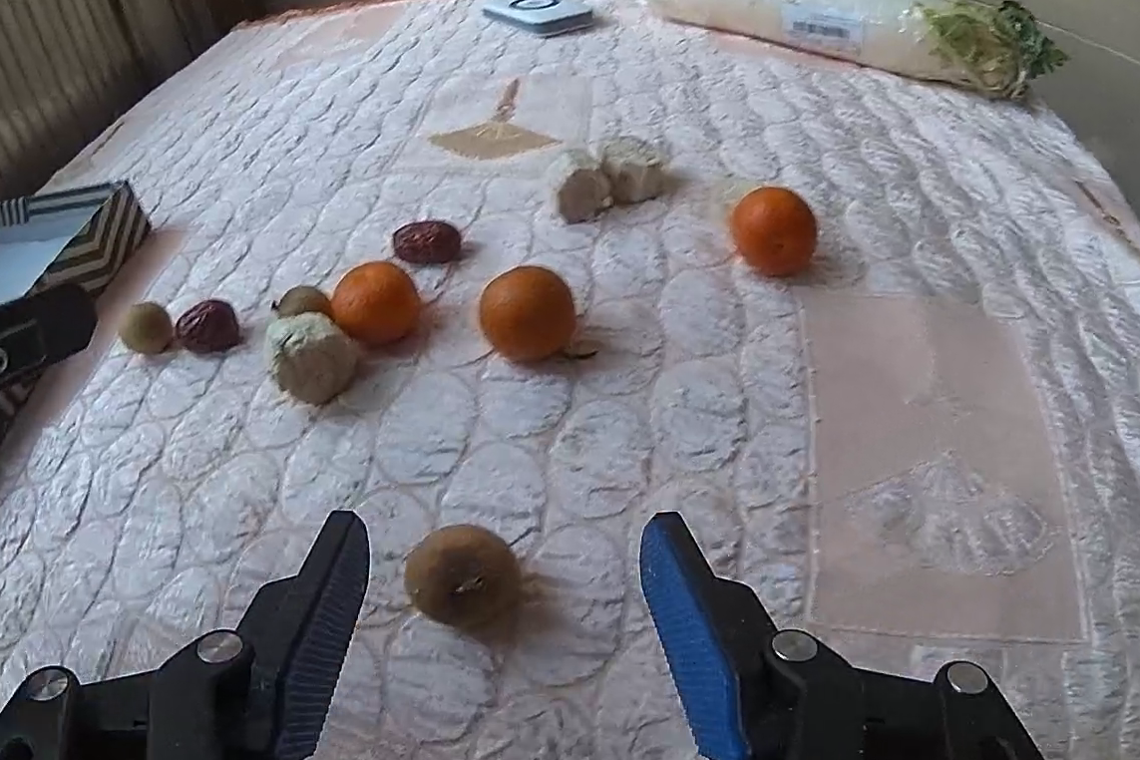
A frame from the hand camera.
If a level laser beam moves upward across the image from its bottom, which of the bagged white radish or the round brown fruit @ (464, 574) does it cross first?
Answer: the round brown fruit
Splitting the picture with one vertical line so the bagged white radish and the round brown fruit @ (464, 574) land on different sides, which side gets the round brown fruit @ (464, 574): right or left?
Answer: left
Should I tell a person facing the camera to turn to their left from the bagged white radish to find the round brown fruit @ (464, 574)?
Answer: no
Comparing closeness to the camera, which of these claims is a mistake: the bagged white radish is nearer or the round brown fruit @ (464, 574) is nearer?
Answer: the bagged white radish is nearer
